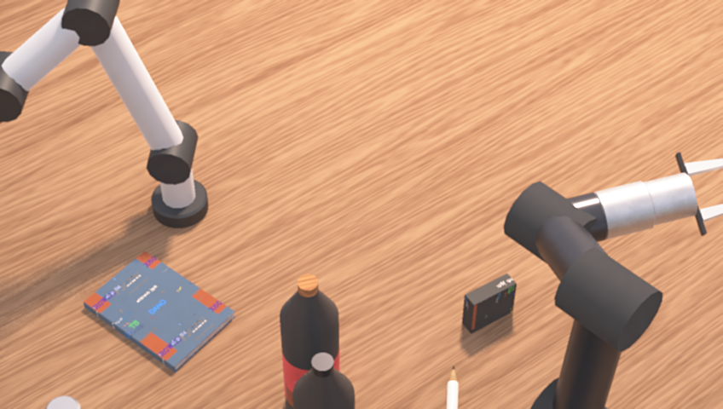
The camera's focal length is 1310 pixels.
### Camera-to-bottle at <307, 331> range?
1.90 metres.

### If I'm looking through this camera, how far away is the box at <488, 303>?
2.17 metres.

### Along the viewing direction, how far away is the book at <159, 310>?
2.22 metres.

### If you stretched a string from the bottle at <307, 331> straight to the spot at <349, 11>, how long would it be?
1.06 metres.

